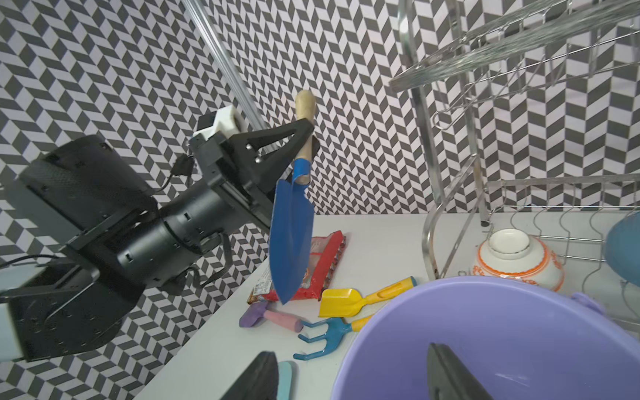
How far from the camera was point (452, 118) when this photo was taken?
1.606ft

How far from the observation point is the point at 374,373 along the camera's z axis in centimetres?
20.8

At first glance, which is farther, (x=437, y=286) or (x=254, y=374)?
(x=437, y=286)

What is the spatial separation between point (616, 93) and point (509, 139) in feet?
0.45

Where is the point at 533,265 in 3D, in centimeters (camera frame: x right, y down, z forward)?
(25.6, 7.4, 27.6)

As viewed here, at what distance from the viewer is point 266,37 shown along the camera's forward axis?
652mm

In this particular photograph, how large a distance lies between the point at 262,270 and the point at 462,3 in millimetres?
708

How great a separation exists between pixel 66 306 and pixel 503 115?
24.50 inches

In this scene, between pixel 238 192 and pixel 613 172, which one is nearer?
pixel 238 192

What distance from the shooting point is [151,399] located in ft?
1.71

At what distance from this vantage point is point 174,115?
2.257 feet

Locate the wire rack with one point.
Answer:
(478, 179)

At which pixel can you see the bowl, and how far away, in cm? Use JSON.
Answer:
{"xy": [515, 260], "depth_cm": 28.7}

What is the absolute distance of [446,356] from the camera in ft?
0.23

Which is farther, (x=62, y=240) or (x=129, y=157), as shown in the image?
(x=129, y=157)

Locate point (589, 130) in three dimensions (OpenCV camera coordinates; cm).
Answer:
(43.1, -10.5, 37.3)

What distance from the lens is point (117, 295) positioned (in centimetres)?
22.1

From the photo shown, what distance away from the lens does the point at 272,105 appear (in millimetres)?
762

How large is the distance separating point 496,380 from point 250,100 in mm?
829
